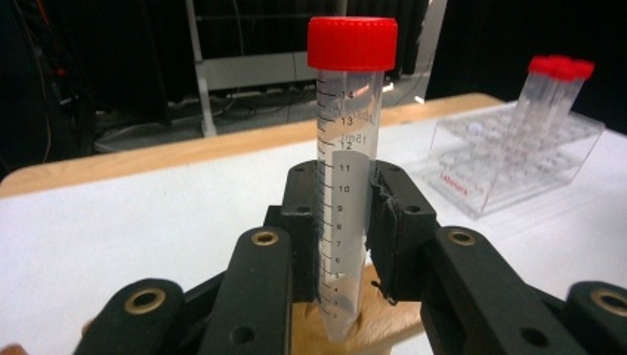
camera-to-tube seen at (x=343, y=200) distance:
0.081 m
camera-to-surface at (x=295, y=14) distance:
1.949 m
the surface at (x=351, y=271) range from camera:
0.093 m
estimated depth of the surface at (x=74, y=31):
1.515 m
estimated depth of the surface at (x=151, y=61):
1.390 m
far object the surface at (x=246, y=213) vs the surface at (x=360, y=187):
the surface at (x=246, y=213)
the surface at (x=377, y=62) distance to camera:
0.066 m
